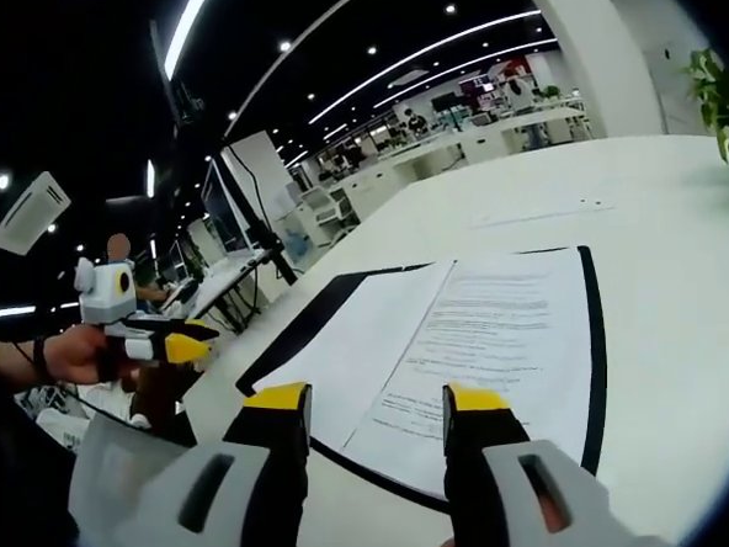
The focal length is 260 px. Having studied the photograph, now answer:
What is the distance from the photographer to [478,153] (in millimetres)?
1973

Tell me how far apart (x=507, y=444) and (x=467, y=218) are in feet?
1.662

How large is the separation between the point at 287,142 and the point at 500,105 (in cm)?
434.5

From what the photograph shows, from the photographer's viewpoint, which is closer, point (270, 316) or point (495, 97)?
point (270, 316)

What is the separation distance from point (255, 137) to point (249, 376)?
5190mm

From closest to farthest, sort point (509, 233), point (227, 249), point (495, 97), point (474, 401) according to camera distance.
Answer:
point (474, 401), point (509, 233), point (227, 249), point (495, 97)

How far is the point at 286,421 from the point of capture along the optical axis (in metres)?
0.075

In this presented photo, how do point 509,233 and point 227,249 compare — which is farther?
point 227,249

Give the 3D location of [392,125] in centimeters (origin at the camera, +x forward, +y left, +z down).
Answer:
(520.9, -60.8, -337.3)

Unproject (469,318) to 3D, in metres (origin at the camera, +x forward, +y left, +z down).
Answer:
(0.258, -0.112, 0.048)

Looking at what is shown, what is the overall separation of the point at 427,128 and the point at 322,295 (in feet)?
18.213

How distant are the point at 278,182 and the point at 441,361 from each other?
489.3 cm

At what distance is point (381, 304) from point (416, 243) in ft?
0.639

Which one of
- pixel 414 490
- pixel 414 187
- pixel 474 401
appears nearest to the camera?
pixel 474 401

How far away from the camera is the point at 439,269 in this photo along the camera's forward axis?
1.244 feet

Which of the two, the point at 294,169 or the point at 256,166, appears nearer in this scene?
the point at 256,166

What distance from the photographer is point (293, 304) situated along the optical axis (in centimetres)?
56.3

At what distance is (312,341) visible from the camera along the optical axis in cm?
38.9

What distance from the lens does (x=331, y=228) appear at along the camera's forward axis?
3.589 meters

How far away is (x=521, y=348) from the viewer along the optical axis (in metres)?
0.192

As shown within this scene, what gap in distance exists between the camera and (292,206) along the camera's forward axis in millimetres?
4023

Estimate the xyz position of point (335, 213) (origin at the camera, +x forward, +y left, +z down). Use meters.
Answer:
(3.310, 0.377, -0.776)

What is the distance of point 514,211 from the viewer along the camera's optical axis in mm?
429
